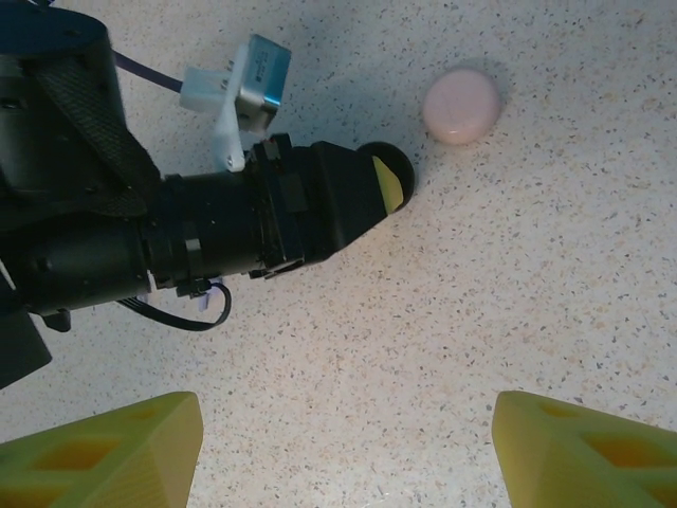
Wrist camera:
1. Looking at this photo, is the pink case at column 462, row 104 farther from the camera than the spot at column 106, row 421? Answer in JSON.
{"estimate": true}
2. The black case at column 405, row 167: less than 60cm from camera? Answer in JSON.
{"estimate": true}
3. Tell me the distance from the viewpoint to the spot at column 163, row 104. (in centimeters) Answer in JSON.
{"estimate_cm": 41.4}
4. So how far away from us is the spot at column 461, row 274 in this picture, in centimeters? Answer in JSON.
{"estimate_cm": 27.1}
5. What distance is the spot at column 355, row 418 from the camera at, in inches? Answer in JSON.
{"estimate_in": 11.5}
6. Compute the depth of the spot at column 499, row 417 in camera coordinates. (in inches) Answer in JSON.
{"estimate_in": 3.5}
